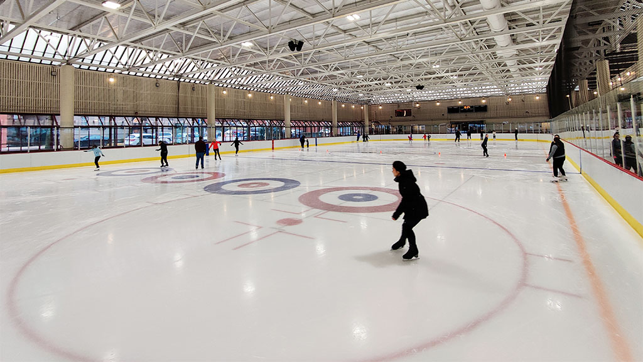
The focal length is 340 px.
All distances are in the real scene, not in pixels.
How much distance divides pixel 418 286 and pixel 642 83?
477cm

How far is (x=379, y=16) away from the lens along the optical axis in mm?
18203

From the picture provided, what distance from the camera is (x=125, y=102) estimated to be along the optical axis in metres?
28.5

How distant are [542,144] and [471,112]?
68.0 ft

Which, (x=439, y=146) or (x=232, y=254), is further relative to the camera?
(x=439, y=146)

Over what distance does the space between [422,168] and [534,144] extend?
86.3 ft

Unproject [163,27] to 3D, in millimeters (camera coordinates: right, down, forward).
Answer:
(-6760, -6545, 14375)

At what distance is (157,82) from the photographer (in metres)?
30.5

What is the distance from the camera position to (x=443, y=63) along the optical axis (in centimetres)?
3170

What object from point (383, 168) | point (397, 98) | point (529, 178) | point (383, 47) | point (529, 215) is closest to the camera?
point (529, 215)

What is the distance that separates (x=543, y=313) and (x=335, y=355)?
6.42 ft

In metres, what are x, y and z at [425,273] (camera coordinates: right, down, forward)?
(1.21, 1.08, 3.91)

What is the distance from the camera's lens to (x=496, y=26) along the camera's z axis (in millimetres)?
16344

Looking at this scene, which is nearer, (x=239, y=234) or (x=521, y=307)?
(x=521, y=307)

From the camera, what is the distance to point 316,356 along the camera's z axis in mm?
2432

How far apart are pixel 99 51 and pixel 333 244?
65.1 ft

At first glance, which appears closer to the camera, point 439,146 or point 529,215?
point 529,215

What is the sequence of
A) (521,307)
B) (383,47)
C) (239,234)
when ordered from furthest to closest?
(383,47) > (239,234) > (521,307)

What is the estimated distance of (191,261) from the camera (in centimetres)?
439

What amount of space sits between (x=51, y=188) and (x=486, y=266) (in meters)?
12.5

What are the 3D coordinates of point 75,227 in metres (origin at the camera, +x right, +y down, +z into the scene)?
(-4.50, 0.85, 6.12)

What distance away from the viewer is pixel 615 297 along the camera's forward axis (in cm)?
326

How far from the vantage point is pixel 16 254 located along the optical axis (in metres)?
4.71
